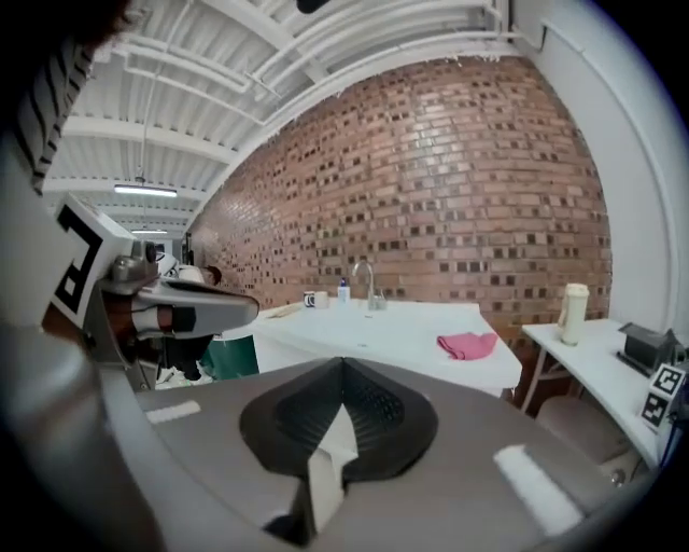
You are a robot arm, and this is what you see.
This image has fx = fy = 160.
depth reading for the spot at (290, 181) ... 117.6 centimetres
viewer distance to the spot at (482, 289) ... 62.6 centimetres
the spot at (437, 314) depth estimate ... 66.7 centimetres
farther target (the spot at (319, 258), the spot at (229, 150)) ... The spot at (229, 150)
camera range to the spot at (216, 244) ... 203.8 centimetres
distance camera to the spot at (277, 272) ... 131.2 centimetres
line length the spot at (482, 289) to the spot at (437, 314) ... 25.4 centimetres
